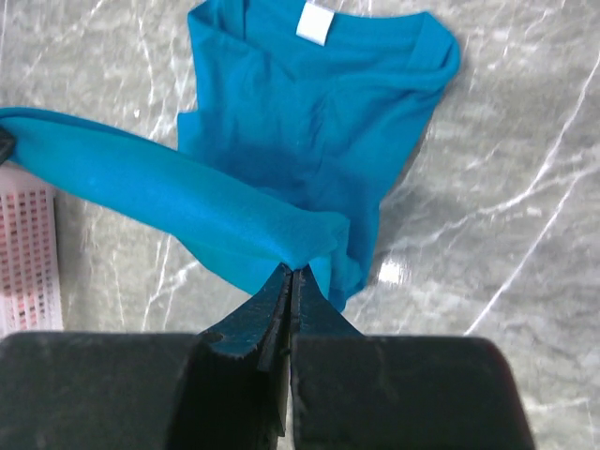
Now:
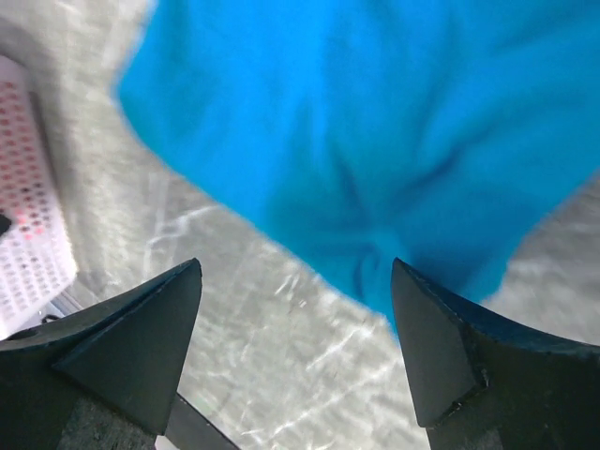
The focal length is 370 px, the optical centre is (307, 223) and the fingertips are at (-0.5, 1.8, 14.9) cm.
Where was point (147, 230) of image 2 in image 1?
[149, 290]
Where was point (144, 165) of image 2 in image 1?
[154, 235]
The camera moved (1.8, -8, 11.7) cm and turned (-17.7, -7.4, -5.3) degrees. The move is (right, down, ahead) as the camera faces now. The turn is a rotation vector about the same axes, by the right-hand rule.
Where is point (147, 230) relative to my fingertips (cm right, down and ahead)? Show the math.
Match in image 1: (149, 290)
Lens distortion: small
Corrected for the turn = (149, 290) rotated by (17.7, 7.4, 5.3) degrees = (203, 162)
Parallax in y = 162 − 230 = -68 px
Pixels from centre = 162 − 223 = -61 px
Depth = (focal length × move down − pixels from centre × move ahead) ÷ parallax = (370 × (-8) − (-61) × 11.7) ÷ (-68) = (-2960 − (-713.7)) ÷ (-68) = -2246.3 ÷ (-68) = 33.0 cm
Right of the camera = (x − centre x) × depth ÷ focal length = (147 − 307) × 33.0 ÷ 370 = -14.3 cm
Down from the camera = (y − centre y) × depth ÷ focal length = (230 − 223) × 33.0 ÷ 370 = 0.6 cm
Offset = (right, down, depth) − fingertips = (-14.3, 0.6, 33.0) − (-0.5, 1.8, 14.9) = (-13.8, -1.2, 18.1) cm
If I closed now, would that point be between the fingertips? no
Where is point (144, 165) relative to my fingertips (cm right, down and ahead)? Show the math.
Match in image 1: (154, 235)
Lens distortion: small
Corrected for the turn = (154, 235) rotated by (17.7, 7.4, 5.3) degrees = (207, 108)
Parallax in x = 207 − 144 = 63 px
Pixels from centre = 207 − 307 = -100 px
Depth = (focal length × move right − pixels from centre × move ahead) ÷ parallax = (370 × 1.8 − (-100) × 11.7) ÷ 63 = (666 − (-1170)) ÷ 63 = 1836 ÷ 63 = 29.1 cm
Right of the camera = (x − centre x) × depth ÷ focal length = (144 − 307) × 29.1 ÷ 370 = -12.8 cm
Down from the camera = (y − centre y) × depth ÷ focal length = (165 − 223) × 29.1 ÷ 370 = -4.6 cm
Offset = (right, down, depth) − fingertips = (-12.8, -4.6, 29.1) − (-0.5, 1.8, 14.9) = (-12.3, -6.4, 14.2) cm
If I closed now, would that point be between the fingertips? no
